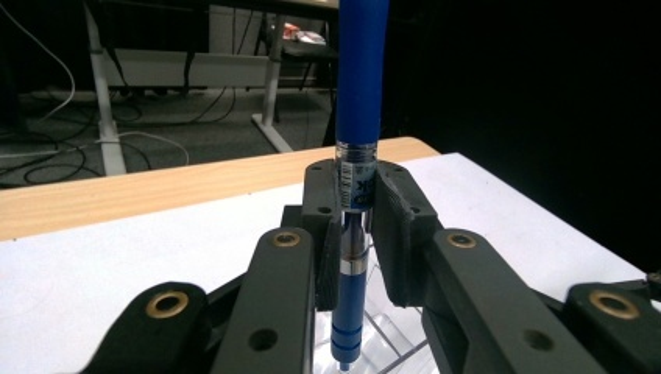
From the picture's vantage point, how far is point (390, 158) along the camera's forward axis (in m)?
0.569

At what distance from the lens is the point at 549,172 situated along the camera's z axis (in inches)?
32.28

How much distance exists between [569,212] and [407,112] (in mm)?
623

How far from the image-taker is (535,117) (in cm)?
83.6

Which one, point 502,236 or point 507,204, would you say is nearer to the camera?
point 502,236

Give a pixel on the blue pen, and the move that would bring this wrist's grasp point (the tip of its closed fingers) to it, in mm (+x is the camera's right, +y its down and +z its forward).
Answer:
[354,179], offset (-3, -10, -18)

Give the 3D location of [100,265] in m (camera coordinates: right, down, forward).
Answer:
(-0.183, 0.062, 0.266)

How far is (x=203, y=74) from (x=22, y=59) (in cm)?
77.8

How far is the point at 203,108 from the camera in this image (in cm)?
191.2

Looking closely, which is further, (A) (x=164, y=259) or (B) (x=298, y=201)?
(B) (x=298, y=201)

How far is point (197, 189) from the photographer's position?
1.305 feet

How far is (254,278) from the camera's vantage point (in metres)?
0.061

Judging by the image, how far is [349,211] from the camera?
99 mm

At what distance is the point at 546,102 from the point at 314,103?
168.2 cm

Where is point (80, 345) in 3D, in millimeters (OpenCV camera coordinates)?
(-162, 102, 217)

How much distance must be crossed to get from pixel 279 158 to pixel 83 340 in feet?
1.051

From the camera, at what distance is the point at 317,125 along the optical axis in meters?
2.054

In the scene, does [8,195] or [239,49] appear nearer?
[8,195]
